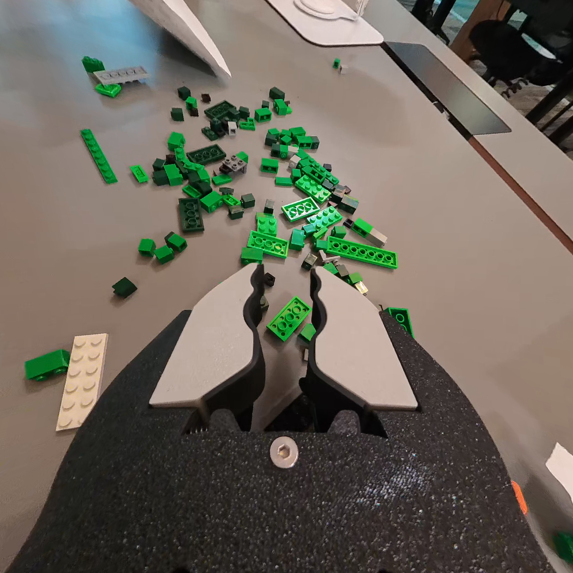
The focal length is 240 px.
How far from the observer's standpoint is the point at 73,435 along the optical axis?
0.405 feet

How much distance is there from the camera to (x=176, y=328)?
0.278 feet

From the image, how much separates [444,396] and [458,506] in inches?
1.04

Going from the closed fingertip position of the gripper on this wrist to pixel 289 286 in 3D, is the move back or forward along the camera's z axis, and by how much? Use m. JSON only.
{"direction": "forward", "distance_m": 0.041}

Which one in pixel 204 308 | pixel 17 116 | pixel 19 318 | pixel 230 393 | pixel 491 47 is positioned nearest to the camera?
pixel 230 393

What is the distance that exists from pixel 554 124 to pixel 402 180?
3037 millimetres

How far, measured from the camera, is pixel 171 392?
0.064 m

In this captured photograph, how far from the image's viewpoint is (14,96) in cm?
21.3

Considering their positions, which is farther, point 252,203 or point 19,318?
point 252,203

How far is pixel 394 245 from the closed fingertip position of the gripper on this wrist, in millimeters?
131

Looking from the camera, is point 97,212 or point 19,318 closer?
point 19,318

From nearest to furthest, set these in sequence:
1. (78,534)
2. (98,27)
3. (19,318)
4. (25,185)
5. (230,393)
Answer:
1. (78,534)
2. (230,393)
3. (19,318)
4. (25,185)
5. (98,27)

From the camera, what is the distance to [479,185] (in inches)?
11.44

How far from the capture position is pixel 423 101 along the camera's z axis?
0.358m

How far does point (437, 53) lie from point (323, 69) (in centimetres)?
28.5

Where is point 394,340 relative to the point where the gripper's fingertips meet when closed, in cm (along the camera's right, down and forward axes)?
(3.6, 2.8, -6.3)

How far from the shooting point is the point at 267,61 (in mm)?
322

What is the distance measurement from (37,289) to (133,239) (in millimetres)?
62

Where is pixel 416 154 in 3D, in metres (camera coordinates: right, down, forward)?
(0.158, -0.161, 0.294)

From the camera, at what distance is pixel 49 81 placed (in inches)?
9.02

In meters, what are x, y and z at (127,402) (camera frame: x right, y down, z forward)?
(-0.041, 0.030, 0.062)

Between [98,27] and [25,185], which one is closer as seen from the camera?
[25,185]

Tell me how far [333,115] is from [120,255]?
0.947ft

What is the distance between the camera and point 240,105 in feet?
0.886

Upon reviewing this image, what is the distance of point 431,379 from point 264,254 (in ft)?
0.482

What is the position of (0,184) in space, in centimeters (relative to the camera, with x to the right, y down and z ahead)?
(-20.8, -7.4, 17.5)

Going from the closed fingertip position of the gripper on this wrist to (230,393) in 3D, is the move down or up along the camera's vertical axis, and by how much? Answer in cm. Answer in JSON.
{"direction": "down", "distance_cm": 3.9}
